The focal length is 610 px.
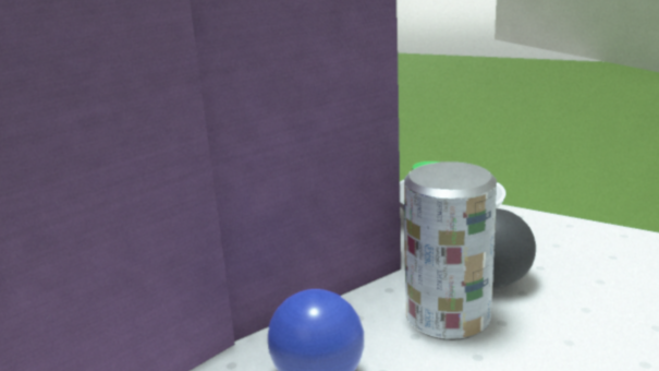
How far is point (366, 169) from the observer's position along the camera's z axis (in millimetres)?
513

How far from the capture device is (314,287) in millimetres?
514

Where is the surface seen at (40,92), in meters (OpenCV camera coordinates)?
(-0.156, -0.050, 0.325)

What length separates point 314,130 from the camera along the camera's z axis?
1.544 ft

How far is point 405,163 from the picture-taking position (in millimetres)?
2812

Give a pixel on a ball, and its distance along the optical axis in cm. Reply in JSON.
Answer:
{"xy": [316, 339], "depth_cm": 39.0}

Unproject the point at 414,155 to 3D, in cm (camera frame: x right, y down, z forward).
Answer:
(39.9, -14.1, 290.4)

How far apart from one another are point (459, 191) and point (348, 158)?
0.11 metres

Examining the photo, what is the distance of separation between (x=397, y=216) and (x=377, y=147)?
72 millimetres

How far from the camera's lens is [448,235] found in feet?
1.42

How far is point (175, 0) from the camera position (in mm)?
372

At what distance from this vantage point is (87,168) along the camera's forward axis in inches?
13.94

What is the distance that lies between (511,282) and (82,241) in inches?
13.32

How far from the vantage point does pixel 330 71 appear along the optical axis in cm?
46.5

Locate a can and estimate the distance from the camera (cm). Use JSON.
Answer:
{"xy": [449, 249], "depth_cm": 43.7}
